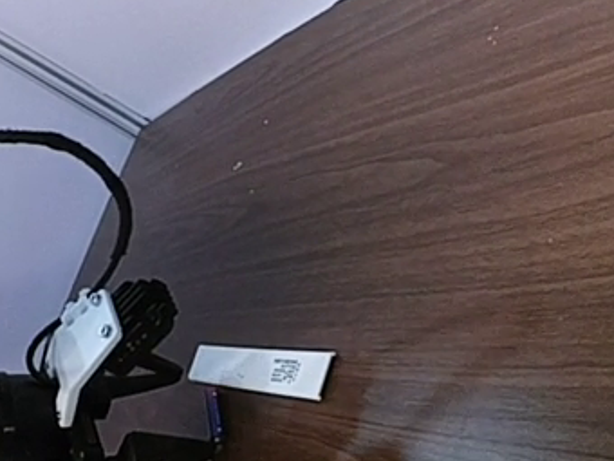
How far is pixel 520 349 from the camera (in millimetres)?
259

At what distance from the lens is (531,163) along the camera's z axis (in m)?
0.305

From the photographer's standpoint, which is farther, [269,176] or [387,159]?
[269,176]

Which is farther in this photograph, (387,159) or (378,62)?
(378,62)

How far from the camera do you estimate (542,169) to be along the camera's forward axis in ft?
0.978

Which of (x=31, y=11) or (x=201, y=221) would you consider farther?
(x=31, y=11)

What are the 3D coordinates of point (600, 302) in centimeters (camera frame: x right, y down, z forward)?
(12.5, 2.9, 24.0)

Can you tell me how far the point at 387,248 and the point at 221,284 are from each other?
17.6cm

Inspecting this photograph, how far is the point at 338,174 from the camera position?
0.437m

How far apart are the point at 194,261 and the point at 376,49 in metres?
0.244

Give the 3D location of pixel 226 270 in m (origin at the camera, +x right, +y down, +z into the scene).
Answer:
(-0.065, 0.032, 0.494)

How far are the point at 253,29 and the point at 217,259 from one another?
1.028 feet

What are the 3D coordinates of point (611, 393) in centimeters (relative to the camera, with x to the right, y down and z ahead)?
(12.1, 6.2, 21.6)

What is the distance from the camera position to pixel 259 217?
19.42 inches

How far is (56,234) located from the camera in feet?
2.819

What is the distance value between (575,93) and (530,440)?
18.0cm

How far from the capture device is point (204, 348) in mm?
454

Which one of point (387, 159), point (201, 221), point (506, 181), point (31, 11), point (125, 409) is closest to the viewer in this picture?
point (506, 181)

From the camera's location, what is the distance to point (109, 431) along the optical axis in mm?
516

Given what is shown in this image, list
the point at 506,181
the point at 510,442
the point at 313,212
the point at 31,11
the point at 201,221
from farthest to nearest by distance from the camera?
the point at 31,11
the point at 201,221
the point at 313,212
the point at 506,181
the point at 510,442

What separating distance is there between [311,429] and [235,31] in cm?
51.5

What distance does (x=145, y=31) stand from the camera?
2.434 feet

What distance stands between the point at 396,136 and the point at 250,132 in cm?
22.0
